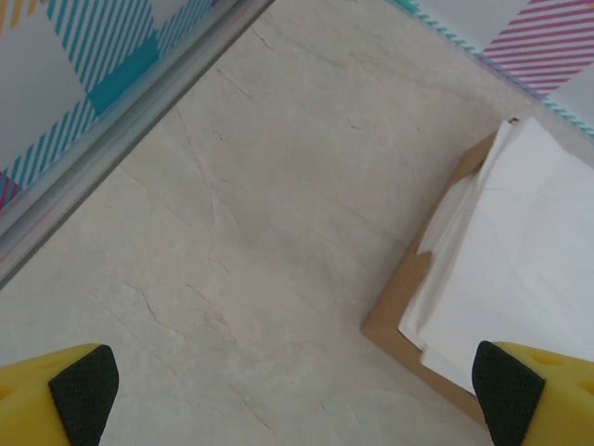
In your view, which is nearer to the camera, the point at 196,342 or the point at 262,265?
the point at 196,342

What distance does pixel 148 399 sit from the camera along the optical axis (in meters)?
0.23

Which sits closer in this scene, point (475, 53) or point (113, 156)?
point (113, 156)

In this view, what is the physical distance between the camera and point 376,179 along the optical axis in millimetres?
315

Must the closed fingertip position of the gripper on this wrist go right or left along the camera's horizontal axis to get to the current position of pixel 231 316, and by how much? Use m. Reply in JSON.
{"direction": "left", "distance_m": 0.043}

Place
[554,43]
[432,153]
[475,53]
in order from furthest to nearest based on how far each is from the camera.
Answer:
[475,53] > [554,43] > [432,153]

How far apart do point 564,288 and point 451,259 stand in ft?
0.29

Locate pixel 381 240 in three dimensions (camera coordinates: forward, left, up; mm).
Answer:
(299, -74, -13)

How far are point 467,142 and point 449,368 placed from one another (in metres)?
0.23

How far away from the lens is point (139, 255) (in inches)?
10.10

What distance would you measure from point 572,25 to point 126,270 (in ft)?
1.46

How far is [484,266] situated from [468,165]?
10.5cm

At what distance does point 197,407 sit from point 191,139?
0.20m

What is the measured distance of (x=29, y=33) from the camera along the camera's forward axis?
8.47 inches

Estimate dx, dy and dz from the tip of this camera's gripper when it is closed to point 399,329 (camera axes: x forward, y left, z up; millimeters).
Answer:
(125, -64, -28)

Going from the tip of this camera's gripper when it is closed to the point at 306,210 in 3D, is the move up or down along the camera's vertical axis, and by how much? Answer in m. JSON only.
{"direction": "up", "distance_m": 0.046}

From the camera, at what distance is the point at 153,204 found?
269 millimetres

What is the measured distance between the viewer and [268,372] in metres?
0.25

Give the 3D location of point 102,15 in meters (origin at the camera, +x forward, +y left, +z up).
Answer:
(0.257, 0.135, 0.149)

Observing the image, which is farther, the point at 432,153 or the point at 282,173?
the point at 432,153

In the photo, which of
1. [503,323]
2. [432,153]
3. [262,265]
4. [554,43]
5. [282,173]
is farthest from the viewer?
[554,43]

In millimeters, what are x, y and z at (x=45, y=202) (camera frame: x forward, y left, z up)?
(277, 189, 17)

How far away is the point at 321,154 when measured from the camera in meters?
0.31

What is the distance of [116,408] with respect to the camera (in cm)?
22.7

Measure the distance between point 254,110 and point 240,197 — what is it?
8.0cm

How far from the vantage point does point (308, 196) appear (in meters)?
0.30

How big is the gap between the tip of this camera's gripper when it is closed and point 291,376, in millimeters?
177
